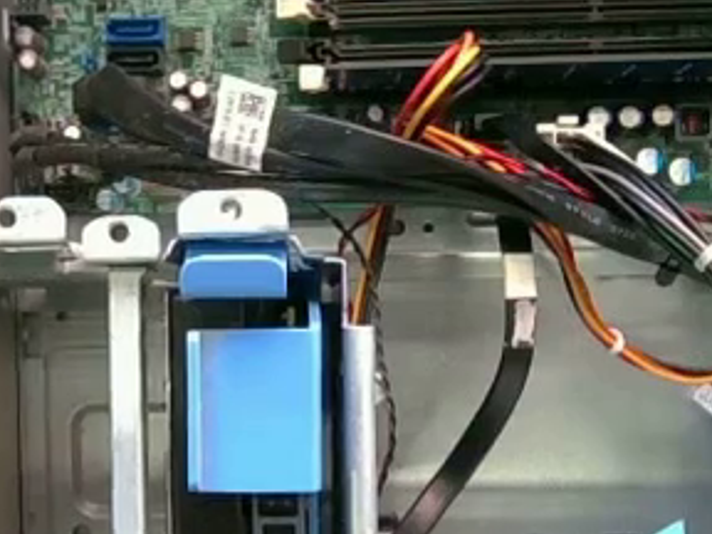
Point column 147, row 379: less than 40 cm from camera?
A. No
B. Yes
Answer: B
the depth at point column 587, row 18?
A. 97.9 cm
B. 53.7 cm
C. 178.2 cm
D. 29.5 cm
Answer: D
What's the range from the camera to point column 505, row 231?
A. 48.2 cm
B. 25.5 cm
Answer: B
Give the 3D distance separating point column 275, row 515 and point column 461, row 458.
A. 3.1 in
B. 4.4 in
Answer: B
